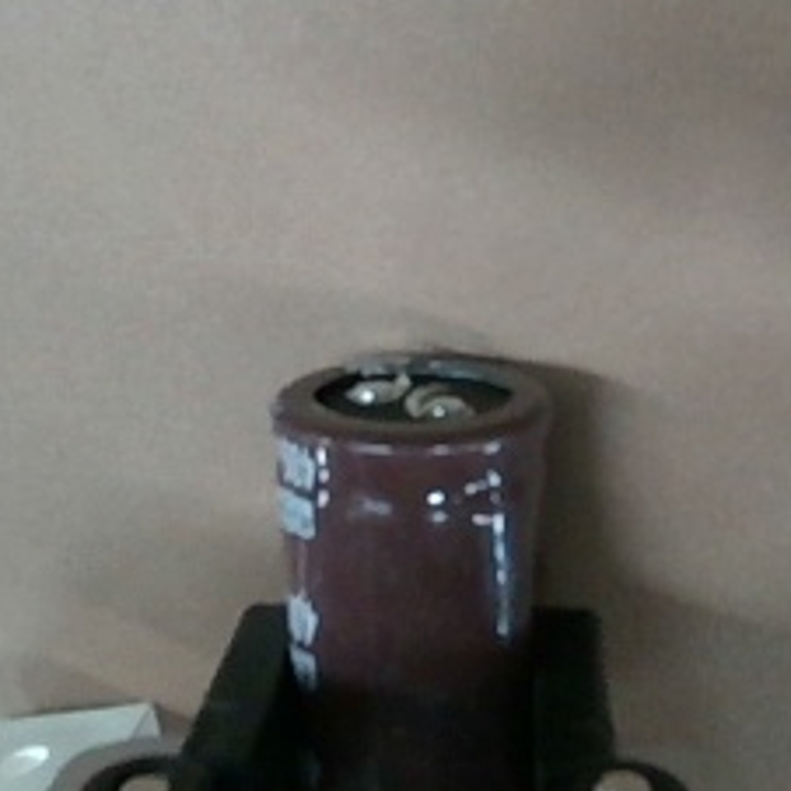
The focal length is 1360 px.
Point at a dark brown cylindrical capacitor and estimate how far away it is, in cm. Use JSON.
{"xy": [407, 453], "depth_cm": 13.5}
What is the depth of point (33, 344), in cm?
17.1
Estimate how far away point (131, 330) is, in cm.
16.8
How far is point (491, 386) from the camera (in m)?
0.15
